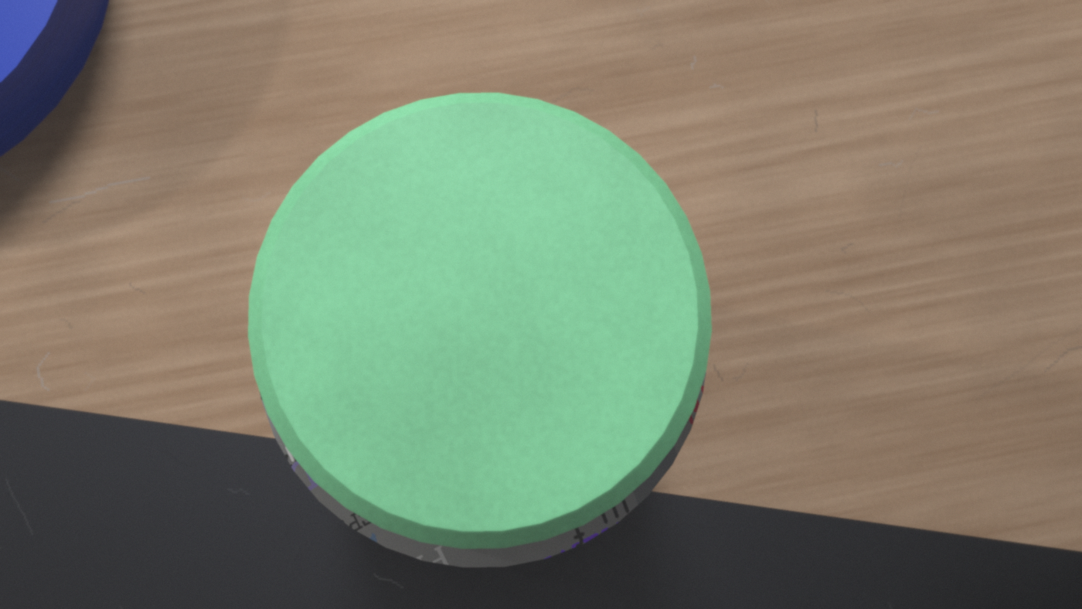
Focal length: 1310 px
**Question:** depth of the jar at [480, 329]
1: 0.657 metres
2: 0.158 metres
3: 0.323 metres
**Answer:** 2: 0.158 metres

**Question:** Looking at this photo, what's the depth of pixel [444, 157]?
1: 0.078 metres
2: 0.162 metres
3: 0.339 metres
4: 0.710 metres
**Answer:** 2: 0.162 metres

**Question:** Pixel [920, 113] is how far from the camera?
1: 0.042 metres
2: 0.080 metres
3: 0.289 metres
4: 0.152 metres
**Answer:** 3: 0.289 metres

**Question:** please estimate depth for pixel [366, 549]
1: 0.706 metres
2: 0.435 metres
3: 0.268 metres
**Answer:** 3: 0.268 metres

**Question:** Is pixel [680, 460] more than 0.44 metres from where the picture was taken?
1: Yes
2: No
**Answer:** 2: No

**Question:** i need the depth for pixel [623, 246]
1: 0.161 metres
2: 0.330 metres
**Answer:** 1: 0.161 metres

